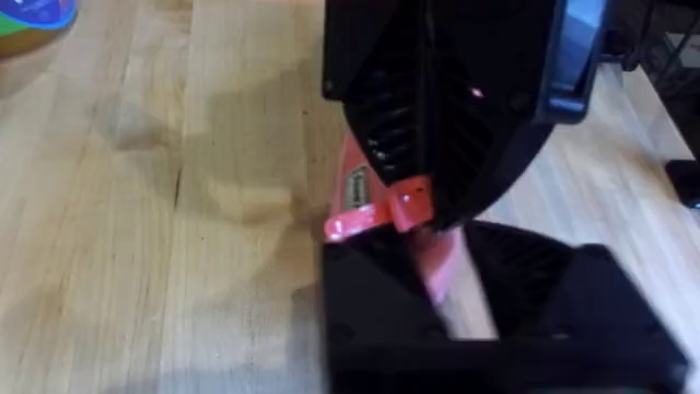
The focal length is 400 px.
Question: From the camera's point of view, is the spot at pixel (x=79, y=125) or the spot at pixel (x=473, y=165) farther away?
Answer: spot at pixel (x=79, y=125)

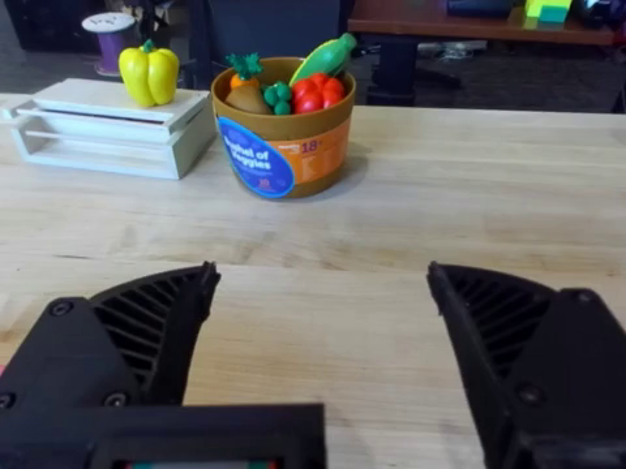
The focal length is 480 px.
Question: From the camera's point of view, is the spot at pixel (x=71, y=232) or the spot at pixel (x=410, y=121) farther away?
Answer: spot at pixel (x=410, y=121)

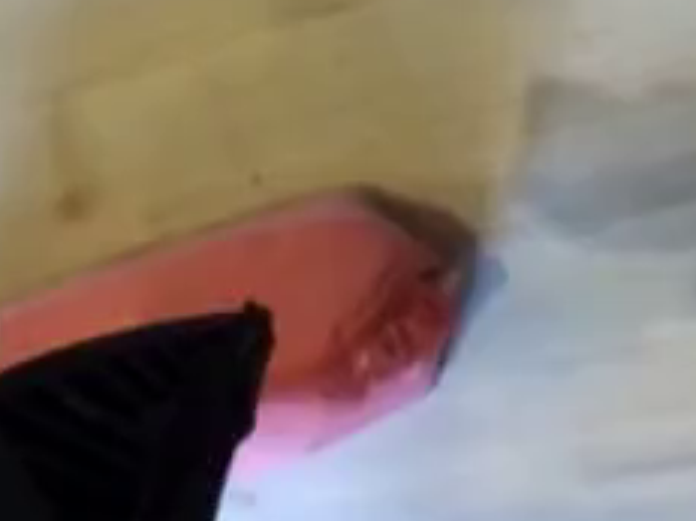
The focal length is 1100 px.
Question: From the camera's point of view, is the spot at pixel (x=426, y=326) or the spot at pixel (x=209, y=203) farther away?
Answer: spot at pixel (x=209, y=203)

